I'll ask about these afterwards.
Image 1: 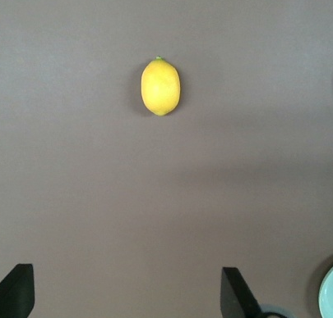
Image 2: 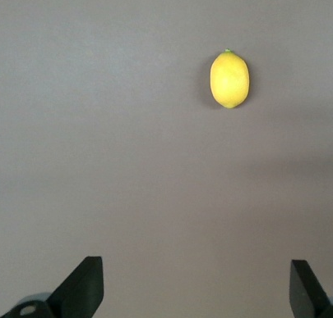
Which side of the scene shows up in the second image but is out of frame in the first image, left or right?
left
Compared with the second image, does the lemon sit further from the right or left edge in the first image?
right
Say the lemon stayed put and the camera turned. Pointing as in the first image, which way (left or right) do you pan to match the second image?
left
